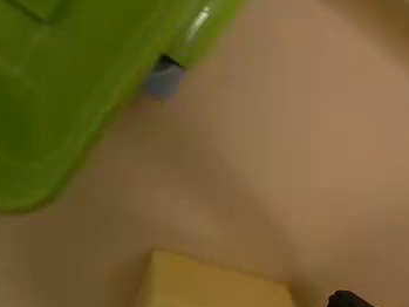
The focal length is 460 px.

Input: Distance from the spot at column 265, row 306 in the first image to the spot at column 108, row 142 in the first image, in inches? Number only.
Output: 1.9
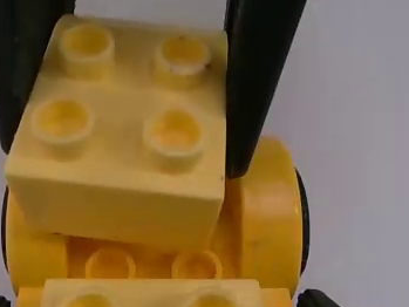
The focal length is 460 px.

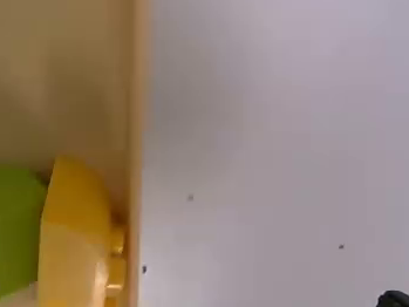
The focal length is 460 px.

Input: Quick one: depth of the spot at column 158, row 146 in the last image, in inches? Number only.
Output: 5.7
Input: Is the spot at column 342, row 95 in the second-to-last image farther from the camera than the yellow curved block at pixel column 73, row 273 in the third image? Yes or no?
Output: Yes.
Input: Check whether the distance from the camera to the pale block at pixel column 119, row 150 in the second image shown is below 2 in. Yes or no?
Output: No.
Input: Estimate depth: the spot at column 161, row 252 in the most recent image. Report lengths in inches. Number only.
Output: 6.6
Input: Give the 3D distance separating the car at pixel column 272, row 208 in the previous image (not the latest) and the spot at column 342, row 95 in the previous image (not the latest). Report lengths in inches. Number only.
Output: 3.2
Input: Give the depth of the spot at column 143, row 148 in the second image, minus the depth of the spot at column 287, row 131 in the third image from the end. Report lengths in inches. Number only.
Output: -1.2
